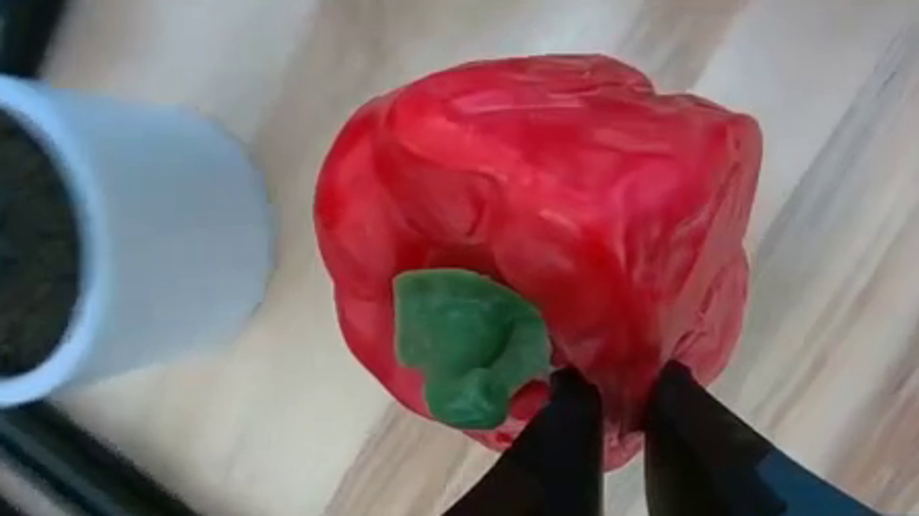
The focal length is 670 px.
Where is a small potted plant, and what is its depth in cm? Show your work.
Pixel: (81, 239)
Edge pixels: (80, 95), (80, 381)
Apparent size = 381 − 95 = 286 px
Physical size ≈ 8.4 cm
Distance = focal length × physical size / apparent size = 670 × 8.4 / 286 = 19.7 cm
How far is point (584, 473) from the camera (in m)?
0.07
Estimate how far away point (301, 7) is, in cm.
23.5
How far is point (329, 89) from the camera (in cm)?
23.6
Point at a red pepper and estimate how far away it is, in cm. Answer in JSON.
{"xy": [537, 188], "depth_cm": 10.0}
